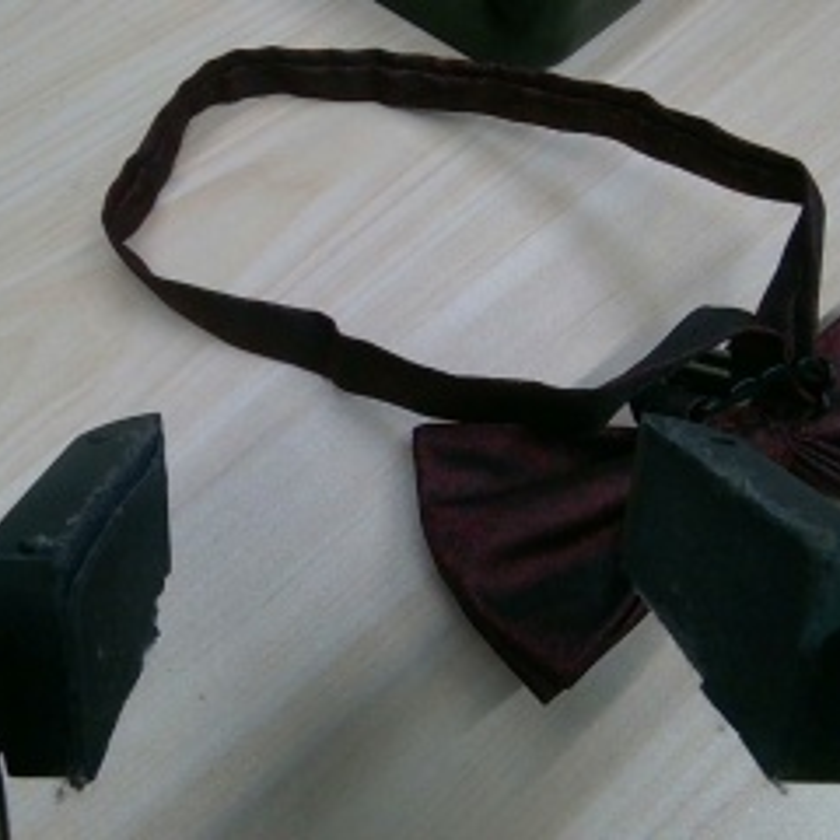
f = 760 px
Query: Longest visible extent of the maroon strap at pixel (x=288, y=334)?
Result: The true length of the maroon strap at pixel (x=288, y=334), not its pixel size, is 15.7 centimetres.
